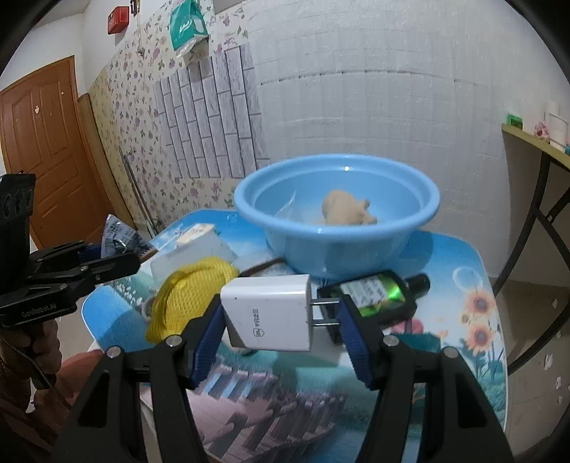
closer: the spot at (182, 184) or the spot at (173, 109):
The spot at (173, 109)
the spot at (262, 91) distance to camera:
674 mm
camera-nearest of the spot at (288, 163) and the spot at (303, 374):
The spot at (303, 374)
measured distance the spot at (173, 109) to the spot at (303, 374):
1189 mm
the spot at (229, 420) depth value:
127 mm
